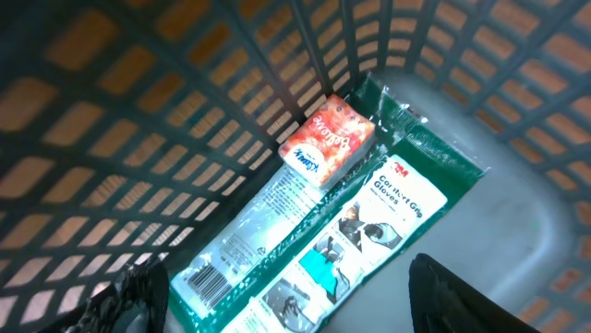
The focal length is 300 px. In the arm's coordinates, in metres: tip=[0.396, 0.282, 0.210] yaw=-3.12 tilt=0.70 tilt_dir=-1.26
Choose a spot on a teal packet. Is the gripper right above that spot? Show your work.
Teal packet: at (413, 176)
Spot straight below the gripper: (342, 245)
Offset right in the image ≈ 0.063 m
Offset up in the image ≈ 0.060 m
Image right, in the arm's axes = (cos(yaw), sin(yaw)) = (cos(-3.12), sin(-3.12)) = (-1.000, -0.022)
Image up, in the arm's axes = (-sin(yaw), cos(yaw)) = (0.022, -1.000)
Move = offset right × image right + offset up × image up = 0.063 × (-1.000, -0.022) + 0.060 × (0.022, -1.000) = (-0.062, -0.061) m
Goal = tip + move = (0.396, 0.282) + (-0.062, -0.061) = (0.334, 0.221) m
Length of the move = √((-0.062)² + (-0.061)²) = 0.087 m
Lined up (within 0.02 m)? 0.087 ≥ 0.02, so no
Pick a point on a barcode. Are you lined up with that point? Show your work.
Barcode: at (208, 282)
Spot straight below the gripper: (342, 245)
Offset right in the image ≈ -0.125 m
Offset up in the image ≈ -0.036 m
Image right, in the arm's axes = (cos(yaw), sin(yaw)) = (cos(-3.12), sin(-3.12)) = (-1.000, -0.022)
Image up, in the arm's axes = (-sin(yaw), cos(yaw)) = (0.022, -1.000)
Move = offset right × image right + offset up × image up = -0.125 × (-1.000, -0.022) + (-0.036) × (0.022, -1.000) = (0.124, 0.039) m
Goal = tip + move = (0.396, 0.282) + (0.124, 0.039) = (0.520, 0.321) m
Length of the move = √(0.124² + 0.039²) = 0.130 m
Lined up (within 0.02 m)? 0.130 ≥ 0.02, so no
